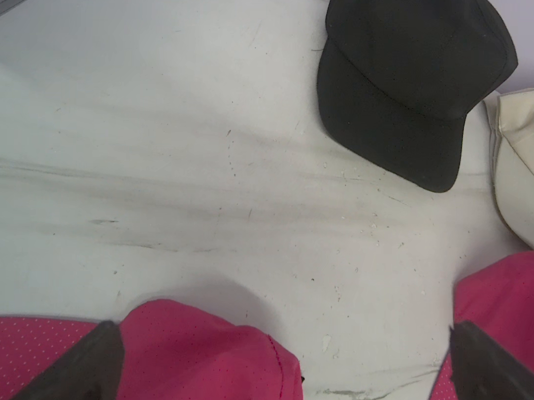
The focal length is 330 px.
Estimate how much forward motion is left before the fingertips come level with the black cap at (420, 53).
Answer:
Estimated 26.0 centimetres.
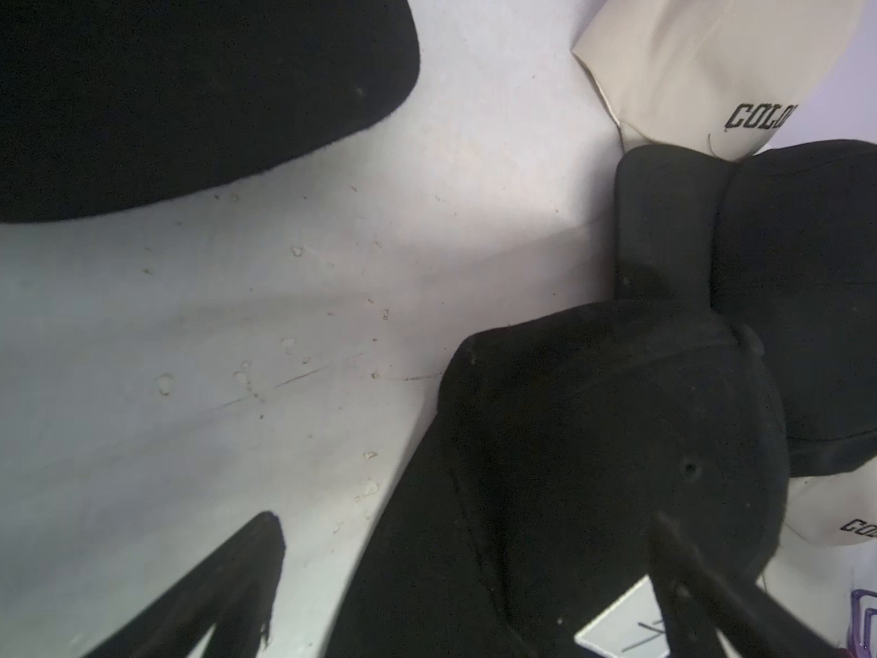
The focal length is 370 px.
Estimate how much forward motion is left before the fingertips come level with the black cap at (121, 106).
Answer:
Estimated 3.6 centimetres.
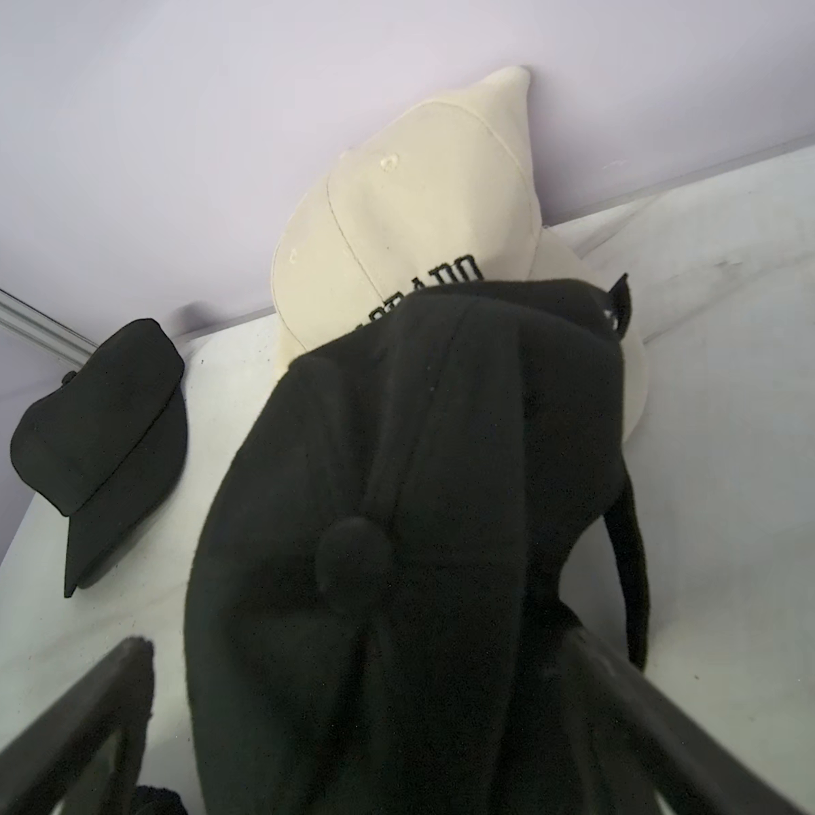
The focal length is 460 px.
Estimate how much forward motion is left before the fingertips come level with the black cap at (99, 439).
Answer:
Estimated 28.8 centimetres.
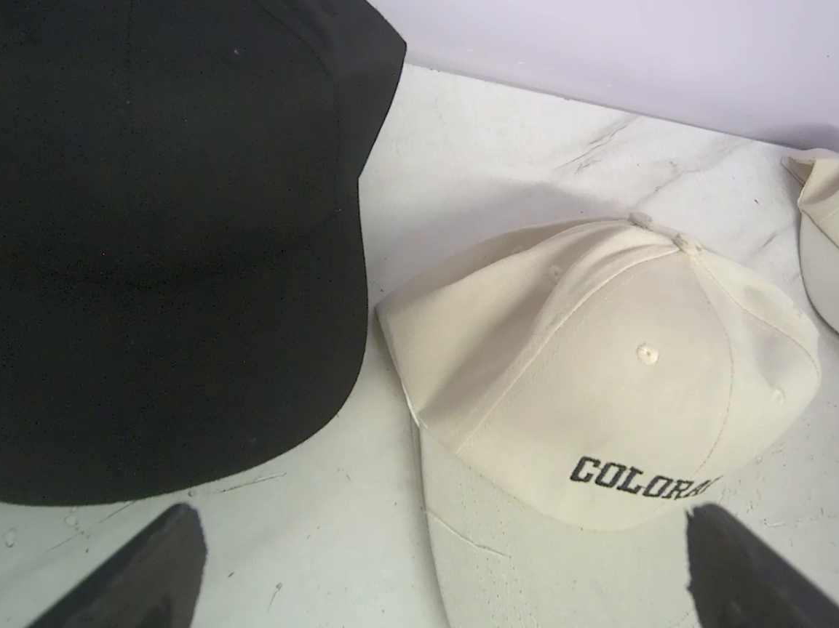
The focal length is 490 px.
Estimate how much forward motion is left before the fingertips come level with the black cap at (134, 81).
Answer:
Estimated 10.9 centimetres.
